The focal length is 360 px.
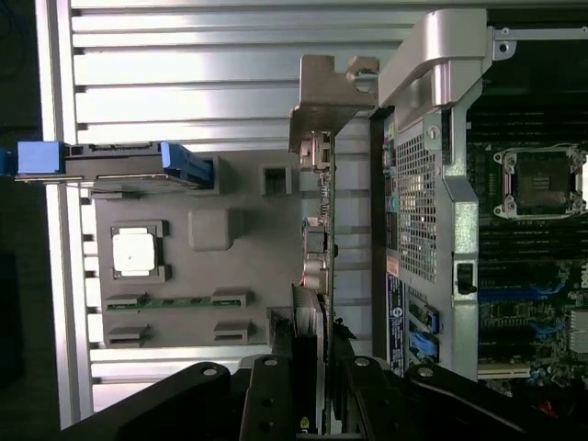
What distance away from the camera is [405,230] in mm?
319

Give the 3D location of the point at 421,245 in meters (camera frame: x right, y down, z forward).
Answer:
(0.100, 0.016, 0.282)

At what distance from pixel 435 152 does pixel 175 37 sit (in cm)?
30.2

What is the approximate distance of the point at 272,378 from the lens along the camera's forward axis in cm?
9.6

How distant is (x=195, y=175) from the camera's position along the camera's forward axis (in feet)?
0.972

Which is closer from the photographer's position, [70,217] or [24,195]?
[70,217]

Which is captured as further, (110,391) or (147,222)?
(110,391)

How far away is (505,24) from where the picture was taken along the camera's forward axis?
0.730 feet

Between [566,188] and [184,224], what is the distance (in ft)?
1.329

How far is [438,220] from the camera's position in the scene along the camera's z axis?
24.7 cm

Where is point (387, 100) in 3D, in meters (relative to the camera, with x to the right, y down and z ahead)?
(0.082, -0.109, 0.315)

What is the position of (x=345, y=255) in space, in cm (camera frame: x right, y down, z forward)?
(5.8, 3.4, 39.7)

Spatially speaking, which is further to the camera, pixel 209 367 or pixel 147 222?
pixel 147 222

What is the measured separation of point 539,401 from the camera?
0.367m

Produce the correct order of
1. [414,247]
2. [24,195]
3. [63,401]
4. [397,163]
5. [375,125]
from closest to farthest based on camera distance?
1. [414,247]
2. [397,163]
3. [375,125]
4. [63,401]
5. [24,195]

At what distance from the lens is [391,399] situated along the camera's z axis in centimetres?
8.4

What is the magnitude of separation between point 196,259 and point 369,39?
30.0 cm

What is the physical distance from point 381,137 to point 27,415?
1.577m

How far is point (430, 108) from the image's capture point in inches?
9.74

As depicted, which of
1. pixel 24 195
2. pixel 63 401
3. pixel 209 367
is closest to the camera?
pixel 209 367

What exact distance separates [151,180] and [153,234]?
0.136m

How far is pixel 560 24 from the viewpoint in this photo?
0.734 ft

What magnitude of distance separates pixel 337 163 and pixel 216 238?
0.631 feet
